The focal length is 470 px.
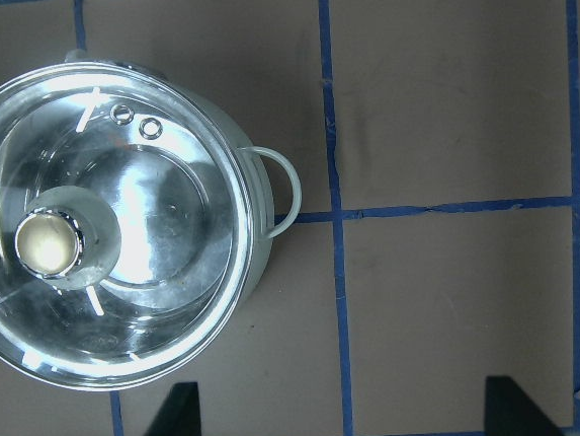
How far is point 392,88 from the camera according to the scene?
45.7cm

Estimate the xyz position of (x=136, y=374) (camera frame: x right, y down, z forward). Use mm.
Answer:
(-115, 117, 356)

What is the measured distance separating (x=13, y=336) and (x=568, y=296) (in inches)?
19.70

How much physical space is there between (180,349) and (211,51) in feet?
0.932

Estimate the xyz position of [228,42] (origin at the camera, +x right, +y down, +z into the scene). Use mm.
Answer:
(-60, -172, 464)

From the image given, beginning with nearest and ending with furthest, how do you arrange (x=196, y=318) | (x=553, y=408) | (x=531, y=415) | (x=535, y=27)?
(x=531, y=415) < (x=196, y=318) < (x=535, y=27) < (x=553, y=408)

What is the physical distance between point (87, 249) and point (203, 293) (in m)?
0.157

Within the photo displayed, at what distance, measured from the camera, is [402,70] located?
0.454m

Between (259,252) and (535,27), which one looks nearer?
(259,252)

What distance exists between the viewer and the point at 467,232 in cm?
46.3

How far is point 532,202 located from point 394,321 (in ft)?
0.594

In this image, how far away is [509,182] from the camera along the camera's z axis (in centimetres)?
45.6

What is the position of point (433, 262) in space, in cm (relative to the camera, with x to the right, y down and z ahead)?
(14.4, 4.4, 46.8)

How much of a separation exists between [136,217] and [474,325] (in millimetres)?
349

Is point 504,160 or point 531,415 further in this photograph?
point 504,160

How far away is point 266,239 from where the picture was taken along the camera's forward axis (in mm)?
370

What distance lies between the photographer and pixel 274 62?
0.463 meters

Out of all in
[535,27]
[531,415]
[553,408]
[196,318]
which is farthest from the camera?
[553,408]

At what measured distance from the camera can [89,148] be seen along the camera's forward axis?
16.99 inches

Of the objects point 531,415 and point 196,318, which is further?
point 196,318

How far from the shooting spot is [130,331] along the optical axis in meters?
0.413

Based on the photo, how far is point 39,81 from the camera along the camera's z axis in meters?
0.348

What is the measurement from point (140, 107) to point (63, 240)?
0.474ft
